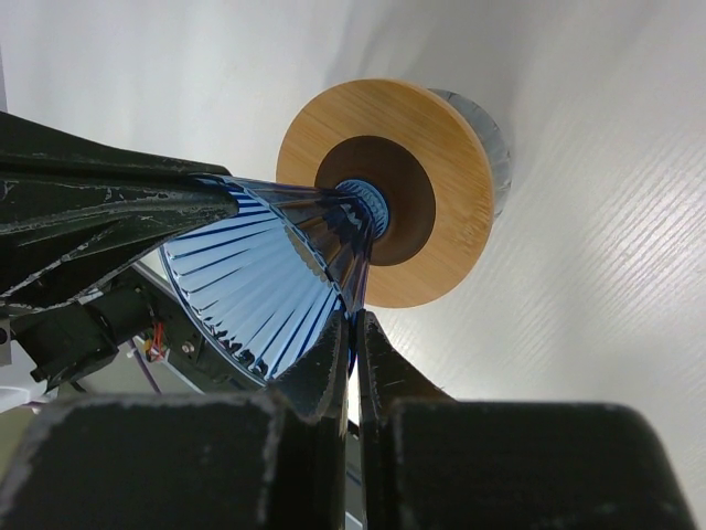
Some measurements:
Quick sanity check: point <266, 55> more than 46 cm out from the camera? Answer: No.
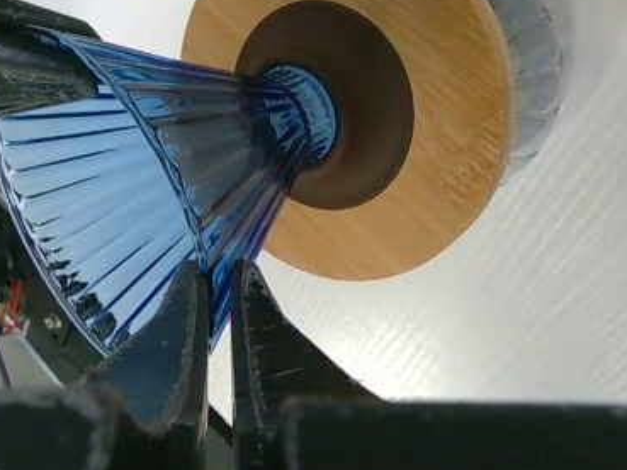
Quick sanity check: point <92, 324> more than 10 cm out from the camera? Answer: Yes.
